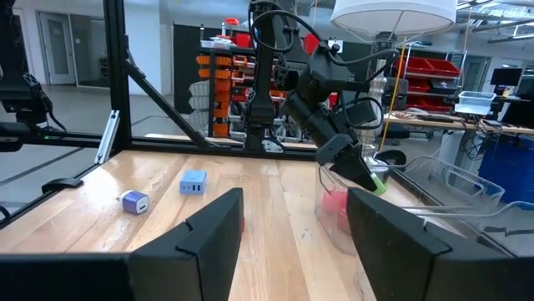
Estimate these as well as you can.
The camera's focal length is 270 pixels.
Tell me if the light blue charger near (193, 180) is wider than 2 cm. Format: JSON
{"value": true}
